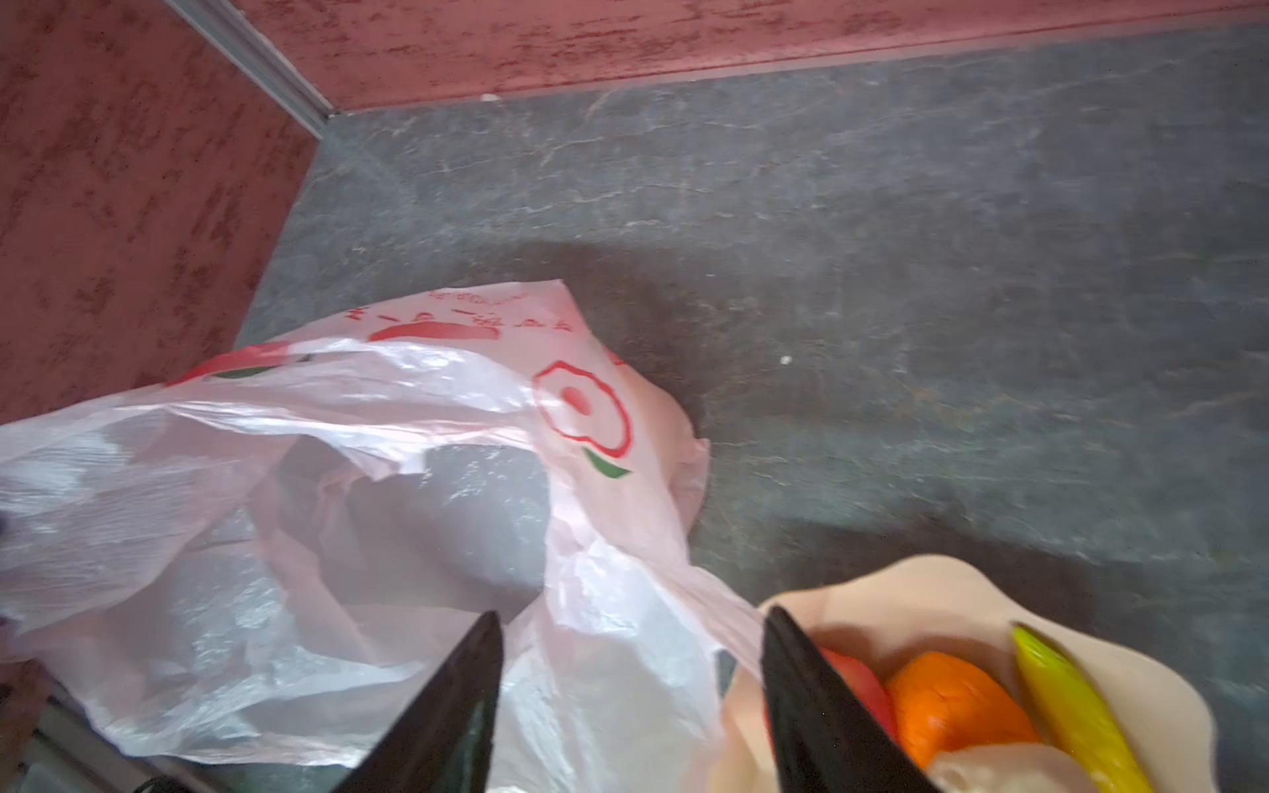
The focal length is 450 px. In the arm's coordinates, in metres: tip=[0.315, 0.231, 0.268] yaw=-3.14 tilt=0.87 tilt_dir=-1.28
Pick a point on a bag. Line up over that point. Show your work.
Bag: pixel (496, 439)
Spot straight below the gripper: (689, 605)
Offset right in the picture ~ -0.076 m
Offset up in the picture ~ 0.060 m
Picture right, in the arm's axes = (cos(yaw), sin(yaw)) = (cos(-3.14), sin(-3.14)) = (-1.000, -0.002)
Picture up, in the arm's axes = (-sin(yaw), cos(yaw)) = (0.002, -1.000)
Move = offset right * picture right + offset up * picture up = -0.076 * (-1.000, -0.002) + 0.060 * (0.002, -1.000) = (0.076, -0.060) m
Target = tip + move = (0.315, 0.231) + (0.076, -0.060) = (0.391, 0.171) m
Distance to move = sqrt(0.076**2 + (-0.060)**2) = 0.097 m
Lined up before the move (within 0.02 m)? 0.097 >= 0.02, so no
